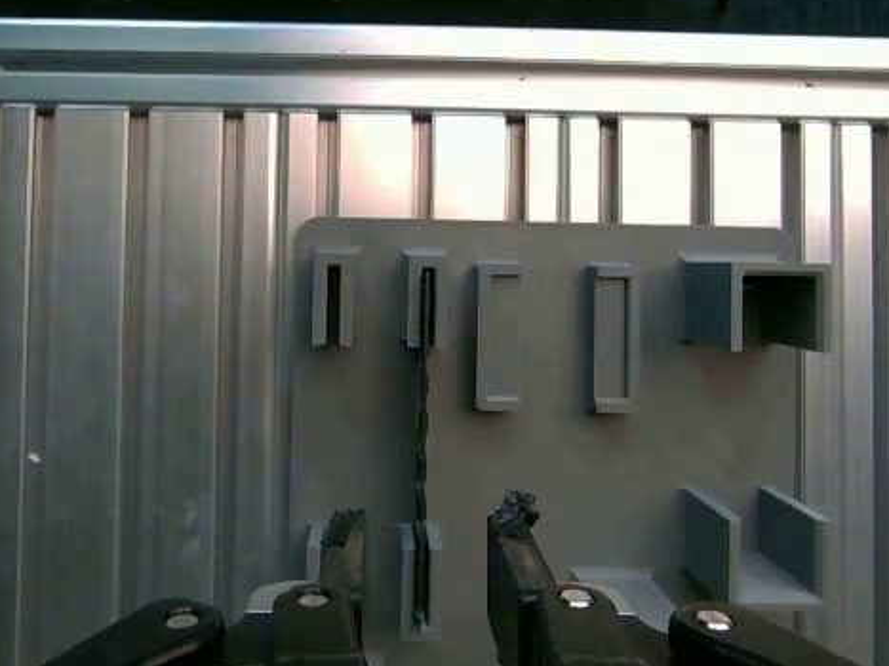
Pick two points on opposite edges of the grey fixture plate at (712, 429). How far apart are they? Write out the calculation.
Actual size ≈ 20.9 cm
Opposite edges: (292, 445), (796, 445)
Size in the image = 796 - 292 = 504 px
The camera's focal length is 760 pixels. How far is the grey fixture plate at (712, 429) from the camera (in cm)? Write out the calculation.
Depth = focal length × actual size / size in the image = 760 × 20.9 / 504 = 31.5 cm
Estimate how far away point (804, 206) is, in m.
0.321
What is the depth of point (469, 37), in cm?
31.9
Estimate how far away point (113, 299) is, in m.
0.312
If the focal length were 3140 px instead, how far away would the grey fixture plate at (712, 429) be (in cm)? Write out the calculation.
Depth = focal length × actual size / size in the image = 3140 × 20.9 / 504 = 130.2 cm
